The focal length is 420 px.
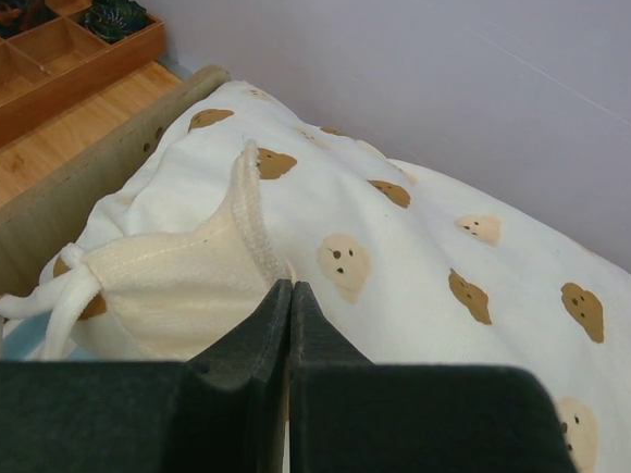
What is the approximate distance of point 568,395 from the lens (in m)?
0.222

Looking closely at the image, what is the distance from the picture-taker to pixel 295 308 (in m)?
0.115

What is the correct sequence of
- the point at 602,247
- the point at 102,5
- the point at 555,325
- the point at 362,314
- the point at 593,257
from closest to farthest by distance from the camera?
the point at 362,314, the point at 555,325, the point at 593,257, the point at 602,247, the point at 102,5

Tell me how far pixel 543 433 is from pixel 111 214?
0.264m

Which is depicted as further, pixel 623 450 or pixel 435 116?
pixel 435 116

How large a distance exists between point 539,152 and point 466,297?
234 millimetres

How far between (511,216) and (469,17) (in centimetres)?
18.0

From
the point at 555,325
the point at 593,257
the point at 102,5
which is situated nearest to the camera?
the point at 555,325

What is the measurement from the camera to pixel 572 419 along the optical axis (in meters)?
0.216

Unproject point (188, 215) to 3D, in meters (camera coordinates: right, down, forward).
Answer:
(-0.066, -0.011, 0.219)

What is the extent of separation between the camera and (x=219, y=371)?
0.242 feet

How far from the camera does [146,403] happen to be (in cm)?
3.1

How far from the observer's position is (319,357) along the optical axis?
0.082 metres

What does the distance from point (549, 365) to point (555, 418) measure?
0.232 m

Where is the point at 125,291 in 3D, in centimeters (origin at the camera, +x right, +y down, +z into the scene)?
(-7.7, 2.3, 17.1)

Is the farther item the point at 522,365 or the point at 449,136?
the point at 449,136

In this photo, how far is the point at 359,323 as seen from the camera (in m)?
0.215

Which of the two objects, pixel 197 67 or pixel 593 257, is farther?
pixel 197 67

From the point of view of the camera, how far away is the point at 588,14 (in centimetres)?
31.3

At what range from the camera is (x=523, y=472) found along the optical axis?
2.9cm

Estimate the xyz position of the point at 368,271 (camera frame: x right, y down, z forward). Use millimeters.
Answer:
(29, 19, 230)

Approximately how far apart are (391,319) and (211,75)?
0.974 ft

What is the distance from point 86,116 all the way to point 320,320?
54.2 cm
